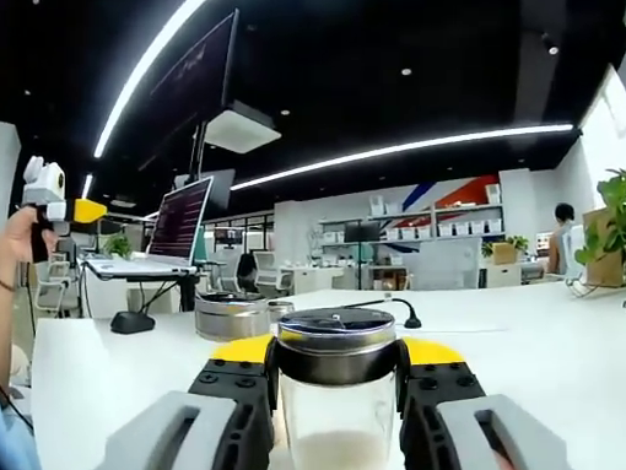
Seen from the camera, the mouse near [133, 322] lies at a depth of 0.4 meters.
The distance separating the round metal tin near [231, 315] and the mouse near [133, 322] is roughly 0.4 meters.
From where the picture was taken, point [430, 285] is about 1.4 meters away.
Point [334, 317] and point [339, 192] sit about 5.6 meters from each other.
